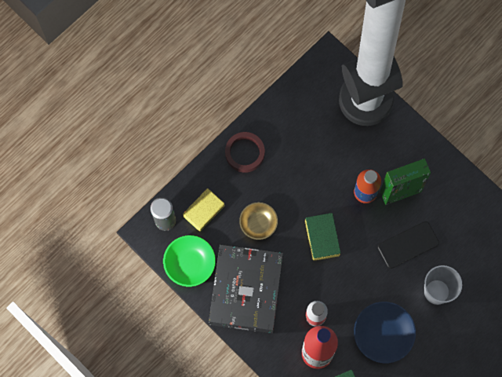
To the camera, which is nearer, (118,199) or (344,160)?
(344,160)

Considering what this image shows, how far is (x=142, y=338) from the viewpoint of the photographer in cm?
387.8

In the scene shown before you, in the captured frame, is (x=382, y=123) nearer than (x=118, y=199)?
Yes

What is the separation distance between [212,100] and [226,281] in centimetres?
123.7

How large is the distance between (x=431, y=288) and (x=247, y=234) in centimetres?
47.4

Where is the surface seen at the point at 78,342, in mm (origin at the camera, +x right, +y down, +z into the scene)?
(-548, 488, 3876)

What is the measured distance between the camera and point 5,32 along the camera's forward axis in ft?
13.627

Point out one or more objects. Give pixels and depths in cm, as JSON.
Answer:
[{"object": "cup", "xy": [442, 285], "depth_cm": 300.9}]

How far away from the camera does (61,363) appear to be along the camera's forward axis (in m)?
2.815

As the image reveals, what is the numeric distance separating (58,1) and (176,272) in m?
1.310

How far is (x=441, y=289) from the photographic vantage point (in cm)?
300.6

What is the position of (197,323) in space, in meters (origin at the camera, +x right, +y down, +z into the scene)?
(-0.171, 0.432, 3.889)

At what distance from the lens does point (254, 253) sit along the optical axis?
9.783 ft

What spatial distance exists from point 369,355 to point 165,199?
2.037 ft

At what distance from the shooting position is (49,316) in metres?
3.897

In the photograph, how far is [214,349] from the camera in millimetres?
3867

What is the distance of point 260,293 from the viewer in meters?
2.956
